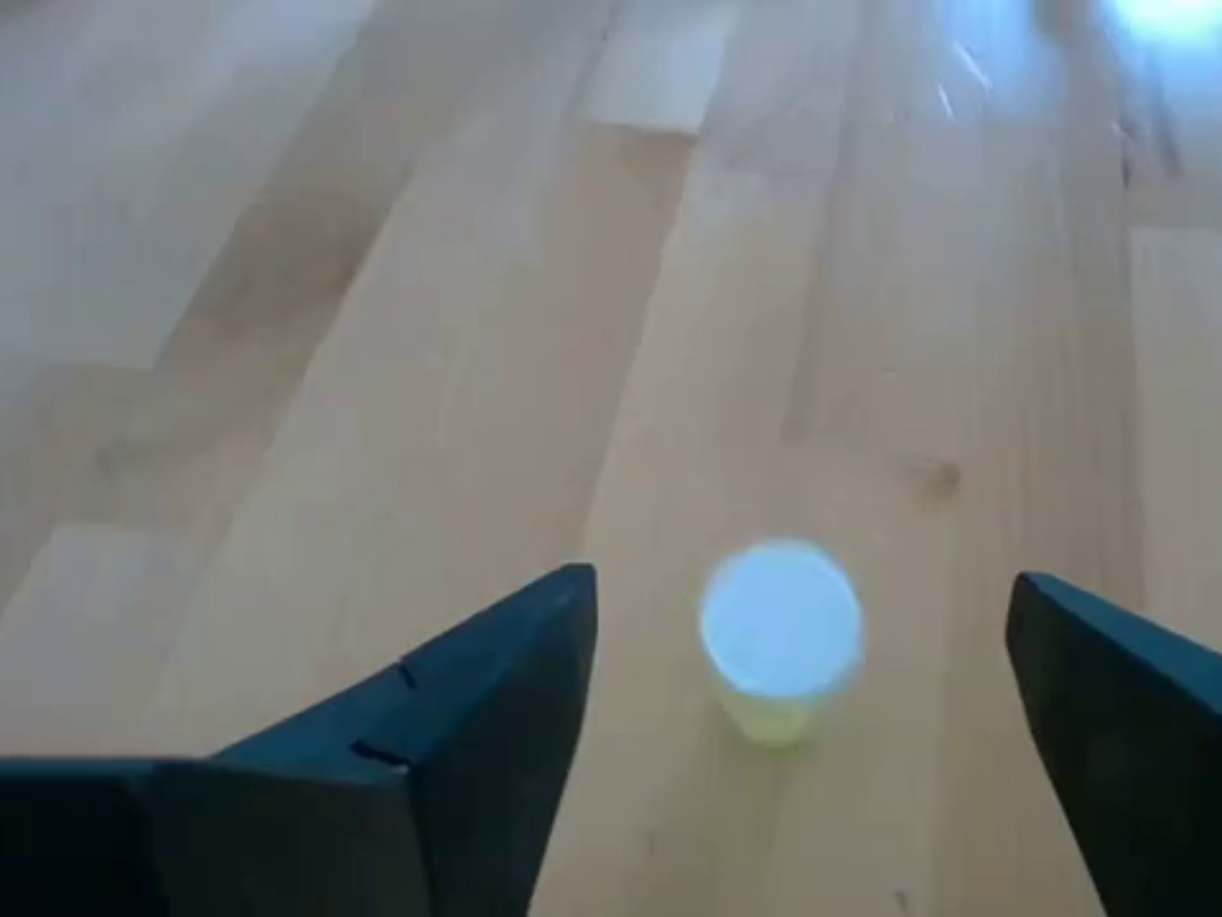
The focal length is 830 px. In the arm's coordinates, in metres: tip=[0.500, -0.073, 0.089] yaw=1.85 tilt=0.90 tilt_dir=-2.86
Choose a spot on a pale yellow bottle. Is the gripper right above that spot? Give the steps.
Pale yellow bottle: at (782, 615)
Spot straight below the gripper: (794, 676)
Error right in the image ≈ -0.001 m
Error up in the image ≈ 0.010 m
Image right, in the arm's axes = (cos(yaw), sin(yaw)) = (cos(1.85), sin(1.85)) = (-0.276, 0.961)
Image up, in the arm's axes = (-sin(yaw), cos(yaw)) = (-0.961, -0.276)
Move = error right * image right + error up * image up = -0.001 * (-0.276, 0.961) + 0.010 * (-0.961, -0.276) = (-0.009, -0.004) m
Target = tip + move = (0.500, -0.073) + (-0.009, -0.004) = (0.491, -0.077) m
Distance to move = sqrt((-0.009)^2 + (-0.004)^2) = 0.010 m
Lined up (within 0.02 m)? 0.010 < 0.02, so yes
